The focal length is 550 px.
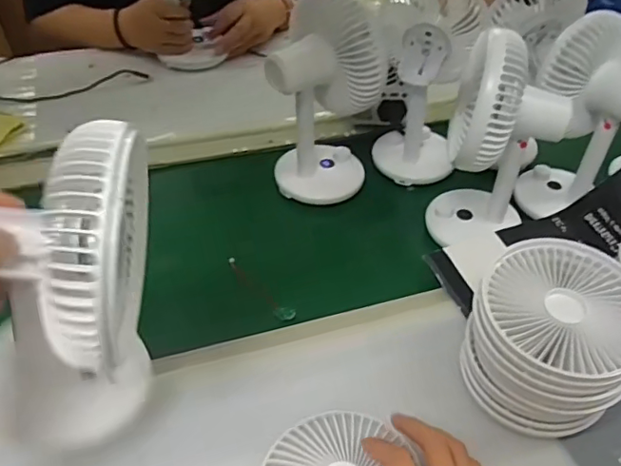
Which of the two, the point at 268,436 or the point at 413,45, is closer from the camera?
the point at 268,436

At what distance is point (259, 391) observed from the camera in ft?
1.621

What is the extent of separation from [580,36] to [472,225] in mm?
222

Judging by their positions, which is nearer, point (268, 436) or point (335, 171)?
point (268, 436)

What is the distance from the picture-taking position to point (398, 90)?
750mm

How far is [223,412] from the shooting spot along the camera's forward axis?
1.578 ft

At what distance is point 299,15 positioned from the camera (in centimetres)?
59.8

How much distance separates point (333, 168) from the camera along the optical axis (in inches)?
28.07

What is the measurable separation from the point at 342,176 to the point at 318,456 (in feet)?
1.250

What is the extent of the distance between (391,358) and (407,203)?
28.0cm

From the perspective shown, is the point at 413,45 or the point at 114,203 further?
the point at 413,45

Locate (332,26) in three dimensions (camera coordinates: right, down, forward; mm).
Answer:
(26, -212, 591)

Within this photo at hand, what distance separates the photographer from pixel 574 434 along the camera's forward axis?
434 millimetres

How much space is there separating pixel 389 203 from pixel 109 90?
0.452m

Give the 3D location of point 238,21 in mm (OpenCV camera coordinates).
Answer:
(-110, -336, 934)

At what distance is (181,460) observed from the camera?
453 mm

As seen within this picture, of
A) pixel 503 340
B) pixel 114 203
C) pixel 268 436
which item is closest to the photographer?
pixel 114 203

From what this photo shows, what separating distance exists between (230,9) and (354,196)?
0.425 metres

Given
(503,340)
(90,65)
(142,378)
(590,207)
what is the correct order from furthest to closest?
(90,65) > (590,207) > (142,378) > (503,340)

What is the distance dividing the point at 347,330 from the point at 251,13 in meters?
0.623

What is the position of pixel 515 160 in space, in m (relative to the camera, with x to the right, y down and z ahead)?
(0.222, -0.077, 0.577)

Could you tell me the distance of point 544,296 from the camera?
0.421 m

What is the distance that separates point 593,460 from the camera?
41.8 centimetres
